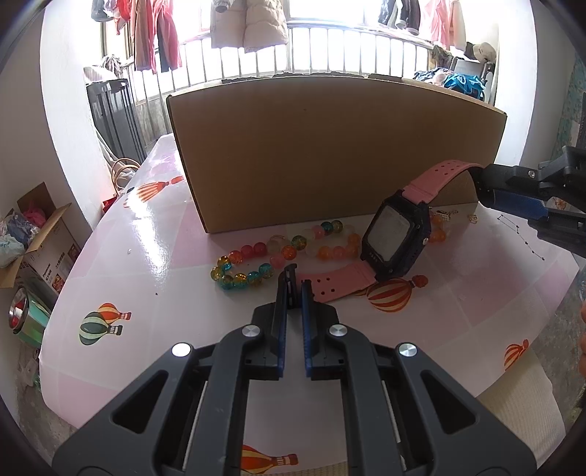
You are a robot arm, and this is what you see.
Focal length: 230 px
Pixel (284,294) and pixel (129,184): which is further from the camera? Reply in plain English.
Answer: Of pixel (284,294) and pixel (129,184), the one farther from the camera is pixel (129,184).
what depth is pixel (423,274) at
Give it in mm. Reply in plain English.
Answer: Along the camera's viewing axis, pixel (423,274) is 139 millimetres out.
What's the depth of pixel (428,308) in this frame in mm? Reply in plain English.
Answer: The range from the camera to pixel (428,308) is 119 millimetres.
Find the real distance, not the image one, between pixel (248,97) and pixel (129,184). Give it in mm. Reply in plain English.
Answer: Measured in 3D, the distance from pixel (248,97) to pixel (129,184) is 291 millimetres.
